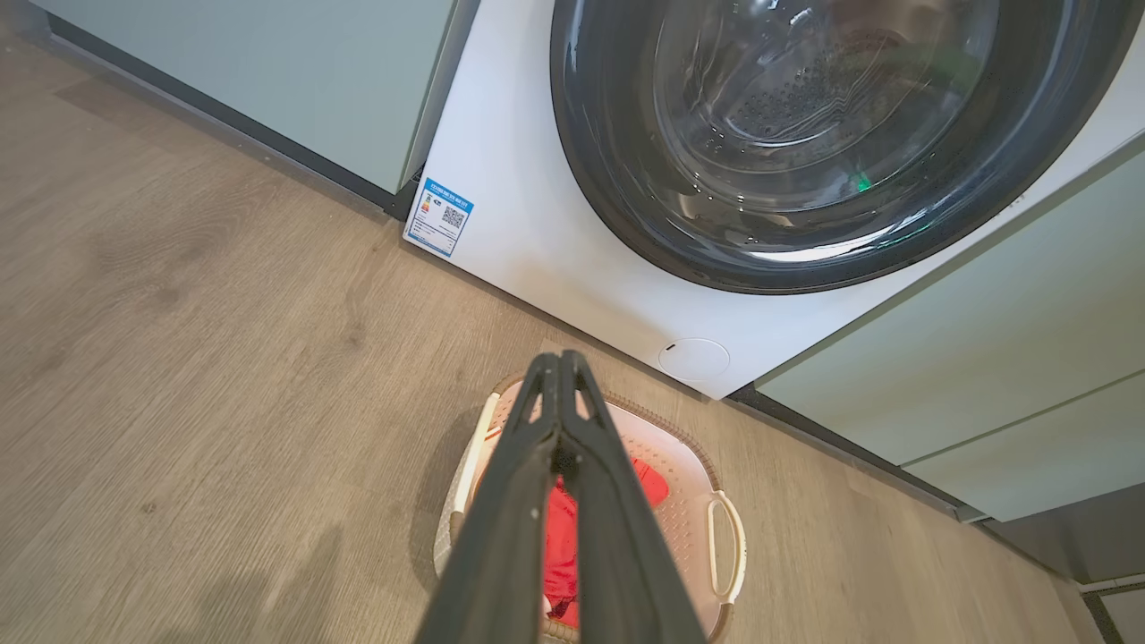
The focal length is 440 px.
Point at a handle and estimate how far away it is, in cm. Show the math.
Pixel: (729, 593)
Endpoints: (724, 493), (731, 603)
Span in the image = sqrt((731 - 724)^2 + (603 - 493)^2) = 110 px
True span: about 10.8 cm
Depth = focal length * true span / span in the image = 440 * 10.8 / 110 = 43.2 cm
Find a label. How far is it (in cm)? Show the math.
Pixel: (439, 217)
Endpoints: (416, 207), (462, 229)
Span in the image = sqrt((462 - 416)^2 + (229 - 207)^2) = 51 px
True span: about 6.8 cm
Depth = focal length * true span / span in the image = 440 * 6.8 / 51 = 58.7 cm
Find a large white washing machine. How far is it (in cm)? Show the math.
Pixel: (717, 164)
Endpoints: (418, 199), (1042, 199)
Span in the image = 1042 - 418 = 624 px
True span: about 72.7 cm
Depth = focal length * true span / span in the image = 440 * 72.7 / 624 = 51.3 cm
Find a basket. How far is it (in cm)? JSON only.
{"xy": [657, 444], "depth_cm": 52.5}
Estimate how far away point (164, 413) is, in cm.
40.7
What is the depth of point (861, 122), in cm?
43.7
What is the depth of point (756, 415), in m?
0.879
